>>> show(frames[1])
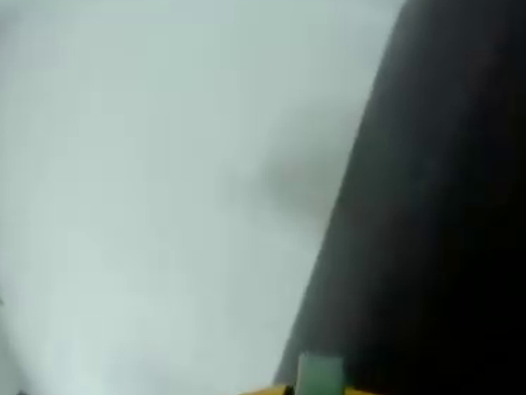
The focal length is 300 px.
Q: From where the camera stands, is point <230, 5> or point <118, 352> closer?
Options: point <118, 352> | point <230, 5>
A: point <230, 5>
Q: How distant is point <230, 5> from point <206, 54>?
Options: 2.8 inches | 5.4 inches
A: 5.4 inches
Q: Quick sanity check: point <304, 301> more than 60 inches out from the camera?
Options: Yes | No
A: No
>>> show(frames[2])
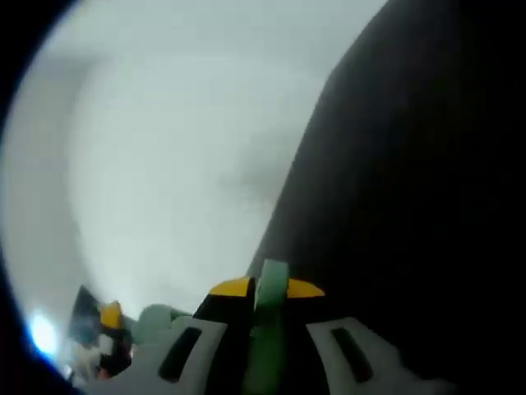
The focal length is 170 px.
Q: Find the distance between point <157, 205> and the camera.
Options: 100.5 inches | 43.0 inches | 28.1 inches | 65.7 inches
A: 28.1 inches
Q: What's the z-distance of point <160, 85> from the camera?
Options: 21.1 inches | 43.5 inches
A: 21.1 inches
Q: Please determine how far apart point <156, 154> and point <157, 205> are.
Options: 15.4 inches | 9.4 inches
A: 9.4 inches
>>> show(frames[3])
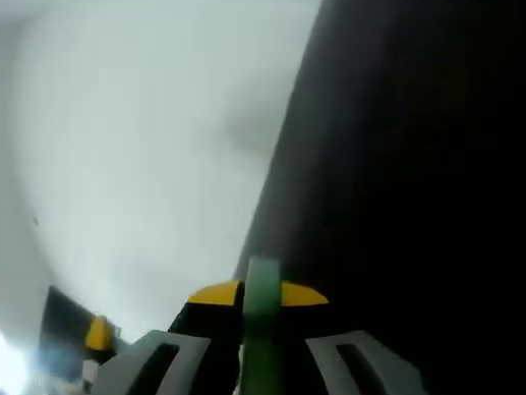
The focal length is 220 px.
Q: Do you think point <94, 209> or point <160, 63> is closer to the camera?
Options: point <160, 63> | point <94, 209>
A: point <160, 63>
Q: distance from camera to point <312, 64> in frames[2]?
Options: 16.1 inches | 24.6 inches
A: 16.1 inches
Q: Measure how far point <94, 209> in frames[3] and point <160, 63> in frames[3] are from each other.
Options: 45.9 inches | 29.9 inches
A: 29.9 inches
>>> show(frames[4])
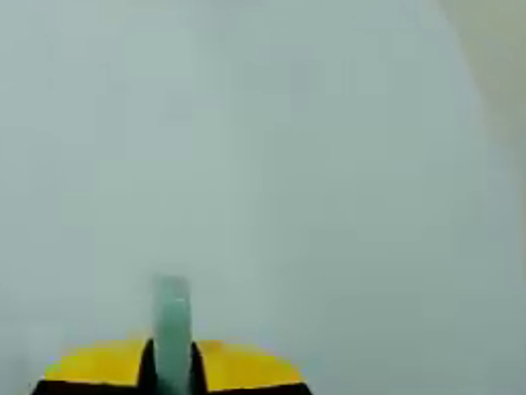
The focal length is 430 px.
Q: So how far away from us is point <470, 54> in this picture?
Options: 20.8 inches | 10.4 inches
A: 20.8 inches
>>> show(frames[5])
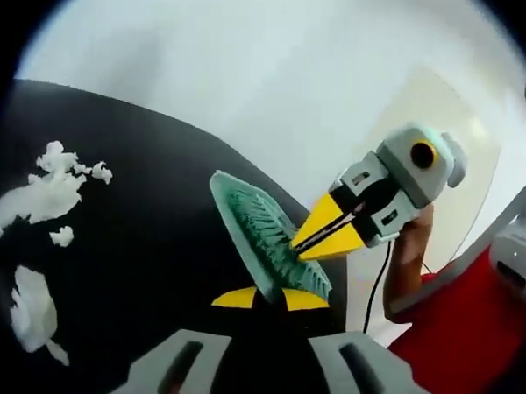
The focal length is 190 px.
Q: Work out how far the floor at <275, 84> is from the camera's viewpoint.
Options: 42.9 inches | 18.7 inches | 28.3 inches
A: 28.3 inches
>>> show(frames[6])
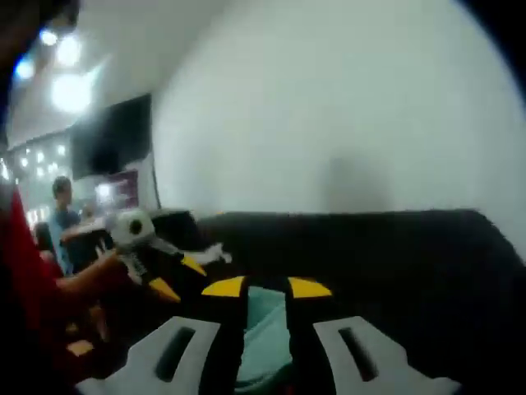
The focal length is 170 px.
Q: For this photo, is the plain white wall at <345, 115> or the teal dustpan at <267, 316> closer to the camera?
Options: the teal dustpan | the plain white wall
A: the teal dustpan
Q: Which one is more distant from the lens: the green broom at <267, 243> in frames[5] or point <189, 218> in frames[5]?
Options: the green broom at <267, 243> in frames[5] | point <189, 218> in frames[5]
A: point <189, 218> in frames[5]
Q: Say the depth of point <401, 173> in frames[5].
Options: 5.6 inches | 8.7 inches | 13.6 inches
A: 5.6 inches
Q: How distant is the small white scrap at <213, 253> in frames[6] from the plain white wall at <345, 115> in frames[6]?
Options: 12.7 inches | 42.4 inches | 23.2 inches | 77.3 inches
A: 23.2 inches
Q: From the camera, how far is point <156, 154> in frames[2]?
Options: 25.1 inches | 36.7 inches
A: 25.1 inches
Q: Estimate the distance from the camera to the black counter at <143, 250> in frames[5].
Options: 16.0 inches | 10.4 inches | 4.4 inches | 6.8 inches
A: 4.4 inches
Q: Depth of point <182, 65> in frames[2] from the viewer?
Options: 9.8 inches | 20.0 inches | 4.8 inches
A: 20.0 inches
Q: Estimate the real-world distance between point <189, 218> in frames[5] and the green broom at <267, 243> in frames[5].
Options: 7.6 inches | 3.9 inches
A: 3.9 inches
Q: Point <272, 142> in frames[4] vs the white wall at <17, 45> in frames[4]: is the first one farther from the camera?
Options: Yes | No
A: Yes
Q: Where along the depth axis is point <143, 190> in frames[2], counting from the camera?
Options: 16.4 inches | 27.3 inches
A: 27.3 inches
